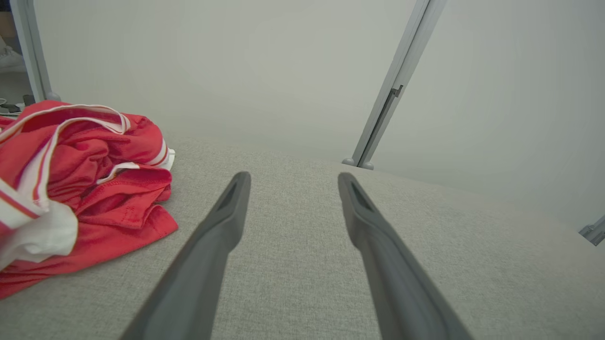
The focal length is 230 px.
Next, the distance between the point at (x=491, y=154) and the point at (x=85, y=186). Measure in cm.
99.3

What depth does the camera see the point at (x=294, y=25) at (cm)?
58.3

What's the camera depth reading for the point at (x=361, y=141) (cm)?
74.6

